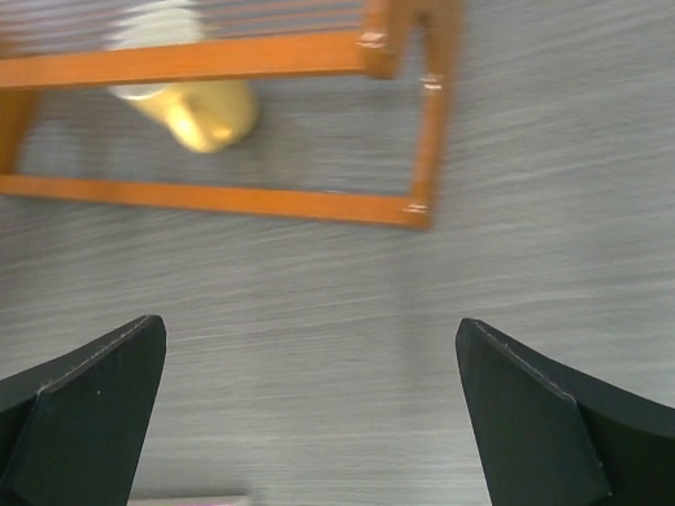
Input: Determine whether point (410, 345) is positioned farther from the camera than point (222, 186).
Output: no
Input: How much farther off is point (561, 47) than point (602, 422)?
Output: 30.4 cm
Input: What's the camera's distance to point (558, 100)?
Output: 37.1 cm
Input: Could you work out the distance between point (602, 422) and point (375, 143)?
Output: 35.3 cm
